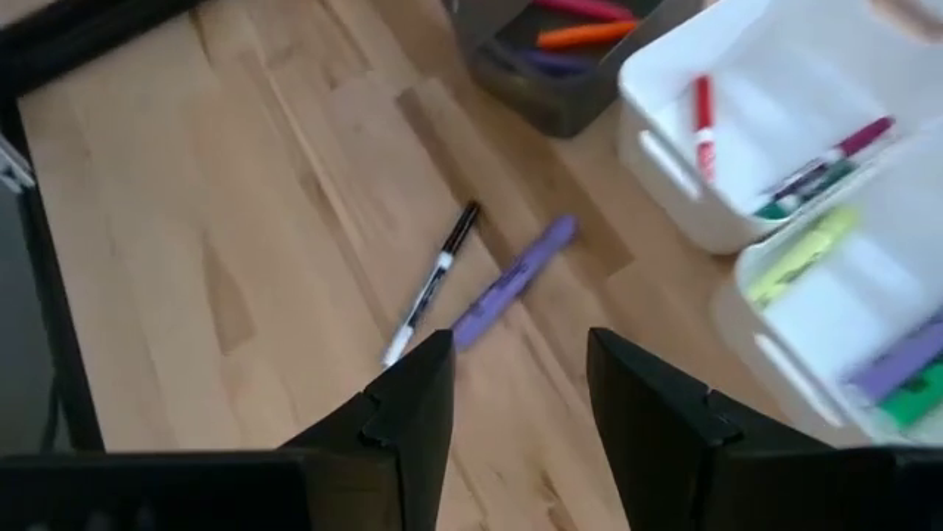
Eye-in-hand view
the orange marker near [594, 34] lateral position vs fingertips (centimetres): 8.3 to the right
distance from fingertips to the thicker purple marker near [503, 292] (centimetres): 22.4
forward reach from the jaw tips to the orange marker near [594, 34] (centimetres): 34.2
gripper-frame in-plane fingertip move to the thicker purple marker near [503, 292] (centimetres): 0.5 to the right and 7.8 down
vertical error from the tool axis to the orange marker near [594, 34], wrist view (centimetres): 9.7 up
